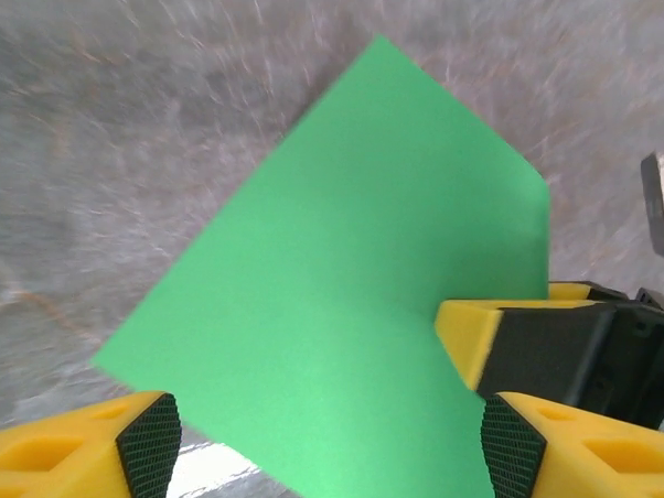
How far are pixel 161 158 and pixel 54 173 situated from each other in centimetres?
3.8

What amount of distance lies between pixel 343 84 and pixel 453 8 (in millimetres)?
119

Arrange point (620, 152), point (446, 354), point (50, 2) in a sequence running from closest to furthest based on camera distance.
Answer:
point (50, 2) < point (446, 354) < point (620, 152)

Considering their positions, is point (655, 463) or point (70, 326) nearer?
point (655, 463)

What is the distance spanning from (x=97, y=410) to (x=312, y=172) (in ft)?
0.469

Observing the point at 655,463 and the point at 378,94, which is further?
the point at 378,94

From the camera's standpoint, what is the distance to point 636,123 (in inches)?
17.01

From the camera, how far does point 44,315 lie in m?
0.150

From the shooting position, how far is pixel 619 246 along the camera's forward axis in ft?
1.353

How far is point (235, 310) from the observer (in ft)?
0.613

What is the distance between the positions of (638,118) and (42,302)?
20.39 inches

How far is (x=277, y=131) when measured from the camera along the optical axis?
20.2 cm

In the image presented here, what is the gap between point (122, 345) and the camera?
6.50 inches

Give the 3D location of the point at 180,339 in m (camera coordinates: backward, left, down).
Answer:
(-0.177, 0.062, 0.037)

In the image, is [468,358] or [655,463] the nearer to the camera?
[655,463]

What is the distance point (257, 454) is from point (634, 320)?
0.524ft

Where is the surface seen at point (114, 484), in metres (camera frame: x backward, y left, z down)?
(-0.067, 0.034, 0.037)

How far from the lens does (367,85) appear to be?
21.4 cm

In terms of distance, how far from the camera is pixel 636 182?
1.423 ft

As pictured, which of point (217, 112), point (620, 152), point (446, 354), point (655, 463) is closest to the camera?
point (655, 463)

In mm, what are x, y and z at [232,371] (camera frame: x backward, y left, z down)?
(-187, 43, 53)

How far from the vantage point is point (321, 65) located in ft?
0.709

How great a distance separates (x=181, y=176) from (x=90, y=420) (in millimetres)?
121
